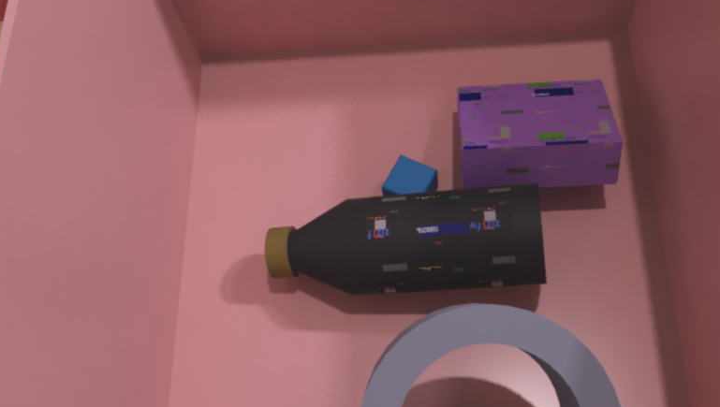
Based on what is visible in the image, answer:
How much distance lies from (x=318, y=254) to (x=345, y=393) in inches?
3.21

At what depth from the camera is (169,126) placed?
0.49 meters

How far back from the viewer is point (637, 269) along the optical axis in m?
0.47

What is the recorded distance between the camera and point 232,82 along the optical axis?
0.56 metres

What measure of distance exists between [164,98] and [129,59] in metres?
0.05

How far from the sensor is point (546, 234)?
48.4 centimetres

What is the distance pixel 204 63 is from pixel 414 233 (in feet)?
0.74

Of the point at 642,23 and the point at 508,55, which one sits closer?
the point at 642,23

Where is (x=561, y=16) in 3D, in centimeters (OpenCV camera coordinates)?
(13.2, -12.3, 52.7)

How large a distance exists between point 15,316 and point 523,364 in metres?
0.27

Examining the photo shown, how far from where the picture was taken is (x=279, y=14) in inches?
20.72

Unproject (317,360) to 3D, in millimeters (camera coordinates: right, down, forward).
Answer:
(-24, 91, 467)

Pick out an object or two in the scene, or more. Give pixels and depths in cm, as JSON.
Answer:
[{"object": "bottle", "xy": [418, 242], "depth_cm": 42.7}, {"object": "box", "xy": [537, 135], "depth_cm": 45.5}]

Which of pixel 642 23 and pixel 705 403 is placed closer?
pixel 705 403

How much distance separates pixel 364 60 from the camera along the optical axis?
551 millimetres

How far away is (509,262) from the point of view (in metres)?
0.42

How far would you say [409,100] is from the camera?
0.53 metres

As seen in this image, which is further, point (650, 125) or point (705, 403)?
point (650, 125)
